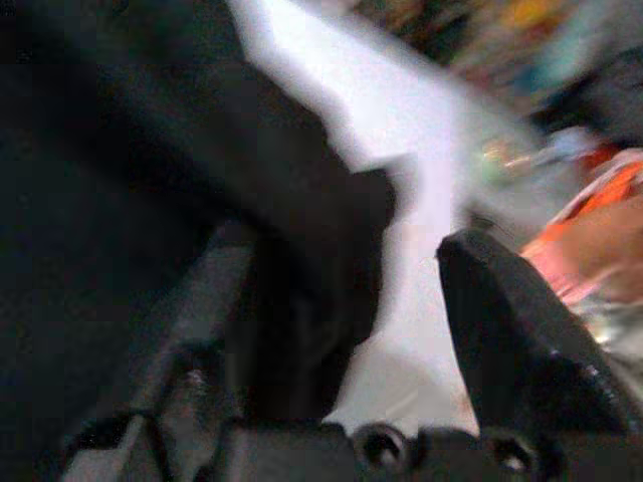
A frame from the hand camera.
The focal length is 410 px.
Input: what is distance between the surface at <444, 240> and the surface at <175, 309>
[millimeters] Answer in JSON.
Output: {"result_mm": 63}
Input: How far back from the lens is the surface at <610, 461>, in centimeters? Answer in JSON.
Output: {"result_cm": 5.8}
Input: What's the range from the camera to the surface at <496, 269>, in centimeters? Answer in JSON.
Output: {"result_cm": 7.6}
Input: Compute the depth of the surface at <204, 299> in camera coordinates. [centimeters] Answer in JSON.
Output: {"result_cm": 6.6}
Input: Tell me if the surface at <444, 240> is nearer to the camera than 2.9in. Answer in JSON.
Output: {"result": false}
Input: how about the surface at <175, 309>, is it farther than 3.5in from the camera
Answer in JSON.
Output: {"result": false}
